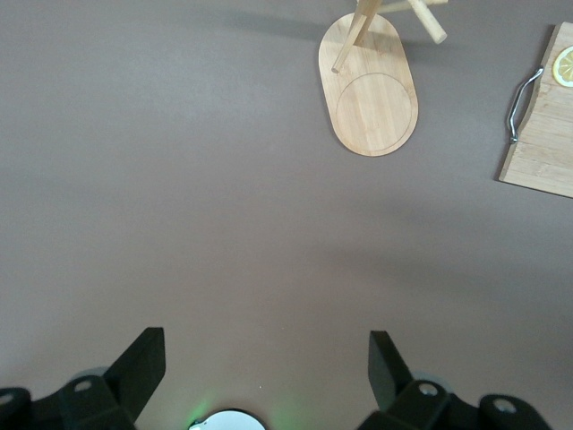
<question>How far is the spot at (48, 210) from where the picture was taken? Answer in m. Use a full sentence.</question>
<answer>The camera sees the spot at (48, 210) at a depth of 0.632 metres.</answer>
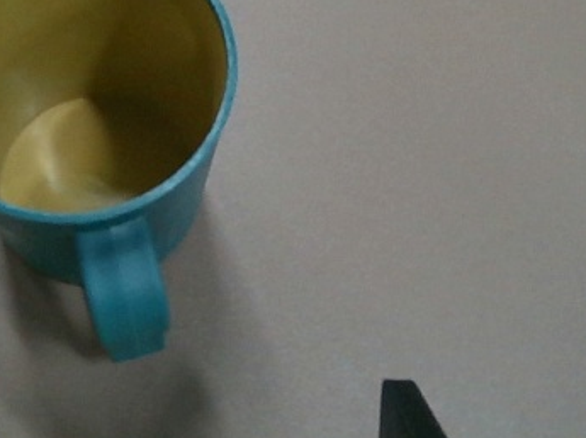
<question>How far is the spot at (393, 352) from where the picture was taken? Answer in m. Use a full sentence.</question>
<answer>The camera sees the spot at (393, 352) at a depth of 0.246 metres.</answer>
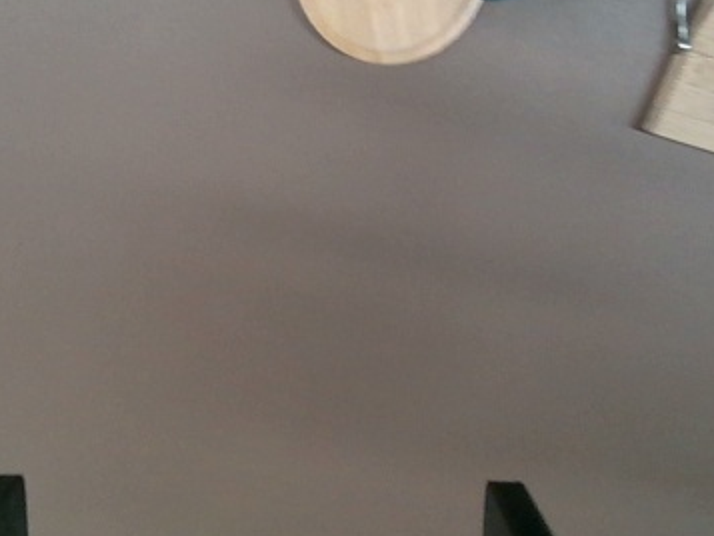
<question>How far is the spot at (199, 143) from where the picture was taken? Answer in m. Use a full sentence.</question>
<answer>The camera sees the spot at (199, 143) at a depth of 0.558 metres.</answer>
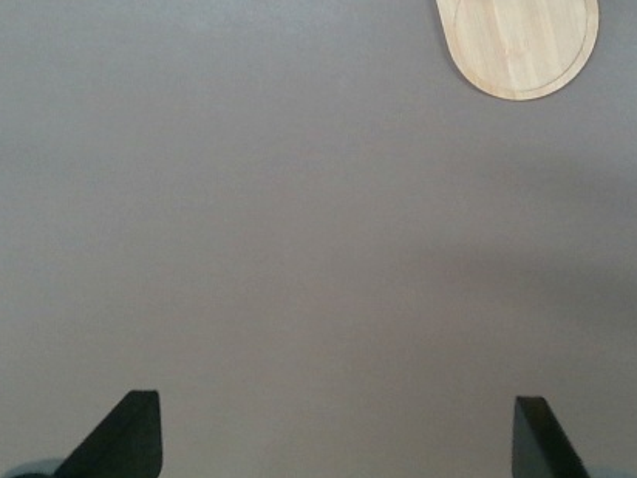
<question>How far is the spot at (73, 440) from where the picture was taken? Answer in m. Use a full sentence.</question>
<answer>The camera sees the spot at (73, 440) at a depth of 0.730 metres.</answer>
